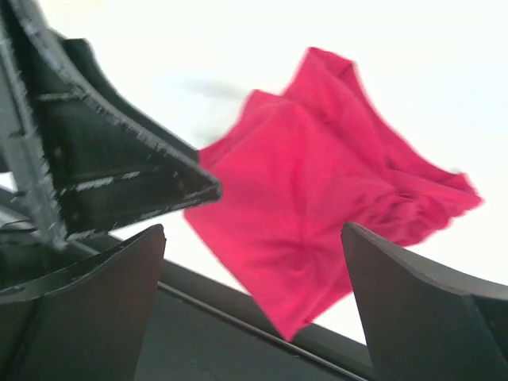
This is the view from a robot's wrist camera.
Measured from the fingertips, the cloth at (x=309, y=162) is 18.5 cm away.
